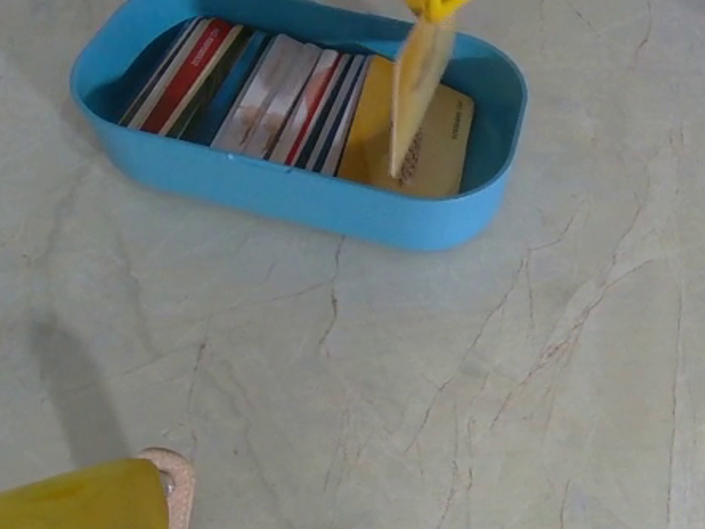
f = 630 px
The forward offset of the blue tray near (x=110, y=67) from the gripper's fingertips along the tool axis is 22.2 centimeters.
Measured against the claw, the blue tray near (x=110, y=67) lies left.
